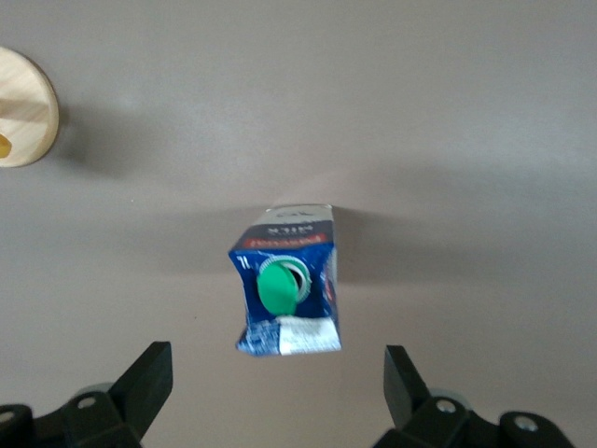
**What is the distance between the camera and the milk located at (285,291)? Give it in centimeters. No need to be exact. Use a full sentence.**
From the viewpoint of this photo, the milk located at (285,291) is 22 cm away.

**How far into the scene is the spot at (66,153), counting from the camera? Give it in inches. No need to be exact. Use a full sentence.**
The distance between the lens and the spot at (66,153) is 16 in.

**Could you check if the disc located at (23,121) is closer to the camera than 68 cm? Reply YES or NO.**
YES.

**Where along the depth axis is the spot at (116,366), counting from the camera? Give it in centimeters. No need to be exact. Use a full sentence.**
Seen from the camera, the spot at (116,366) lies at a depth of 46 cm.

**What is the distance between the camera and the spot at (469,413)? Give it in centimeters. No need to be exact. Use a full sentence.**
The camera sees the spot at (469,413) at a depth of 10 cm.

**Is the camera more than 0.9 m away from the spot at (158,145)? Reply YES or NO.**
NO.

